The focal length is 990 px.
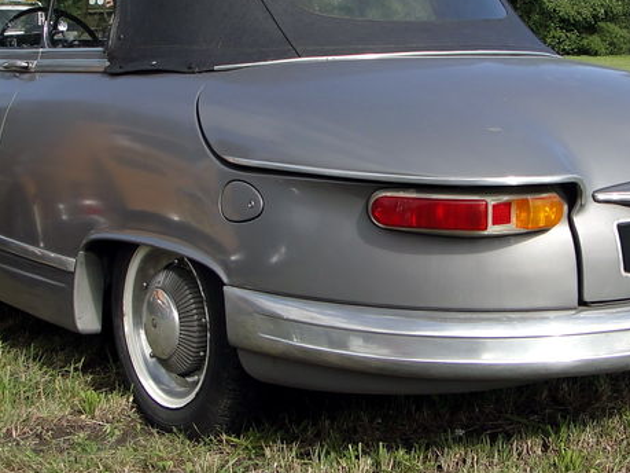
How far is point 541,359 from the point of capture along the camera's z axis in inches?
92.8

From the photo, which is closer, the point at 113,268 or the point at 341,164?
the point at 341,164

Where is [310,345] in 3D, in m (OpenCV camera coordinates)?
(-0.01, 0.27, 2.47)

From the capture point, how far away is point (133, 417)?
3155 millimetres

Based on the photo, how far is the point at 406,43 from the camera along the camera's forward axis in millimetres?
3213

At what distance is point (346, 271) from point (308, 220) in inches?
6.2

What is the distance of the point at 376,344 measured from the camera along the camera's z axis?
241cm

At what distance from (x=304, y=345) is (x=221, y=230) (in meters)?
0.38

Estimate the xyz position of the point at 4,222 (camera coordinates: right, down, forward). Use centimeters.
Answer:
(-106, -5, 341)

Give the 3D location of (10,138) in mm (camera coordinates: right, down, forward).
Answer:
(-1037, -335, 3361)

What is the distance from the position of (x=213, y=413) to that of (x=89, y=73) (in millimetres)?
1203

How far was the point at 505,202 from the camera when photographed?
7.60 ft

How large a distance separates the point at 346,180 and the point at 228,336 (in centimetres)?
53

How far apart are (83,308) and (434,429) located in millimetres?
1159

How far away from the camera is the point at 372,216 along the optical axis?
2387 millimetres

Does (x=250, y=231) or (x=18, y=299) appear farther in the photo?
(x=18, y=299)

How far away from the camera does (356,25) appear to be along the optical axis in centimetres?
316

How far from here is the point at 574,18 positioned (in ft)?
123

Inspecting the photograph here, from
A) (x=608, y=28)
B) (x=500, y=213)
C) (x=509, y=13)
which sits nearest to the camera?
(x=500, y=213)

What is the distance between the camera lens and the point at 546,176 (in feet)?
7.51

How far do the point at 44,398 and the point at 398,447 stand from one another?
3.94 feet

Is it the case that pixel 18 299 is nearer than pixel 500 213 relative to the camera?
No

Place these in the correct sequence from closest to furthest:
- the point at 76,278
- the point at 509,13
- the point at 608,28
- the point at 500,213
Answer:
the point at 500,213 → the point at 76,278 → the point at 509,13 → the point at 608,28
